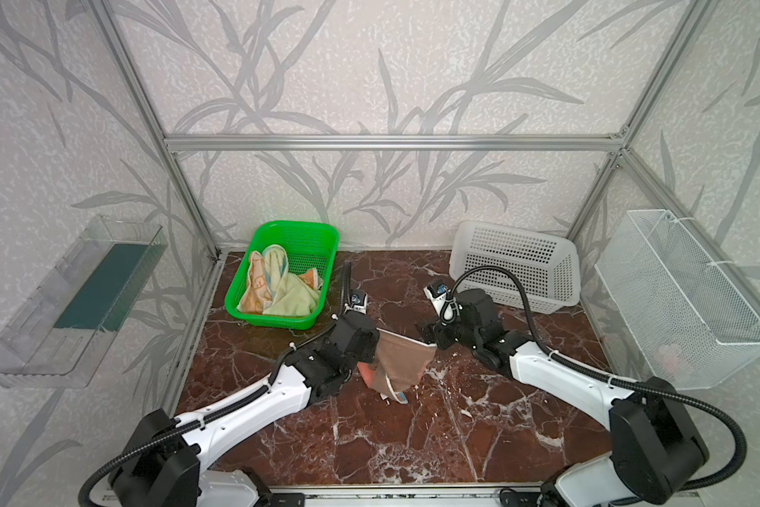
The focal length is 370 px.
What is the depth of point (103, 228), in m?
0.780
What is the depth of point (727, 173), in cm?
71.7
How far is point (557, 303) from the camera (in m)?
0.998
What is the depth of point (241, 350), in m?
1.002
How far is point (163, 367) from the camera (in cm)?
99.8
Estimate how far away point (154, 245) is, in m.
0.752
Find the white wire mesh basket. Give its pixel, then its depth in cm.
(706, 340), 61.5 cm
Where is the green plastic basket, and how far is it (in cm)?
(313, 245), 115.4 cm
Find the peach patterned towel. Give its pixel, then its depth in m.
(257, 296), 1.033 m
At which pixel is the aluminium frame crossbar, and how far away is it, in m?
(618, 142), 0.960 m
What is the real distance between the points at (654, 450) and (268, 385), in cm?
49.4
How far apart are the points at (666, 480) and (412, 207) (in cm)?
89.5
